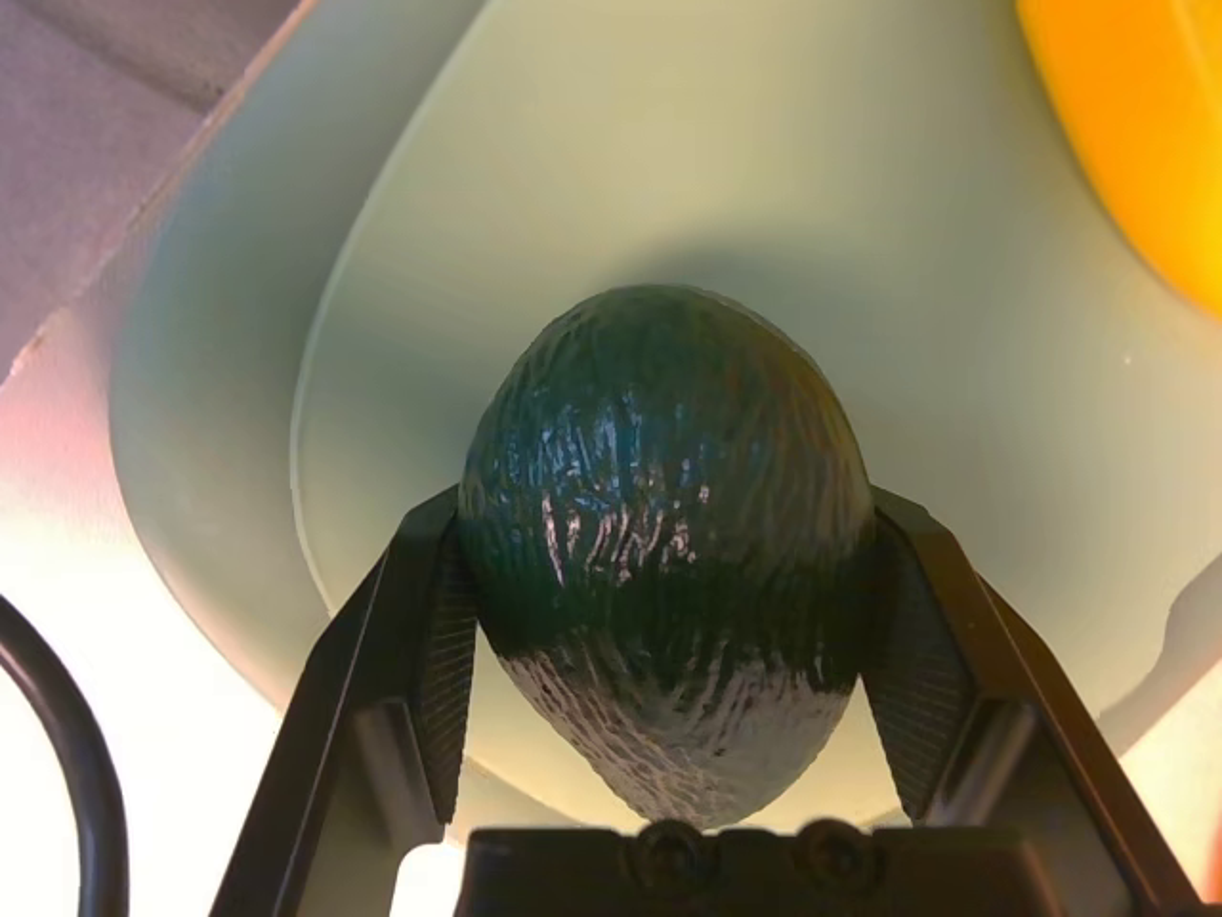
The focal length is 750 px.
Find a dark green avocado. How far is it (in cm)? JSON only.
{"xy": [669, 511], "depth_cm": 9.1}
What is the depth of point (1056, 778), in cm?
7.4
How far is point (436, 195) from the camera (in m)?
0.129
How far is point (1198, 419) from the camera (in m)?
0.145
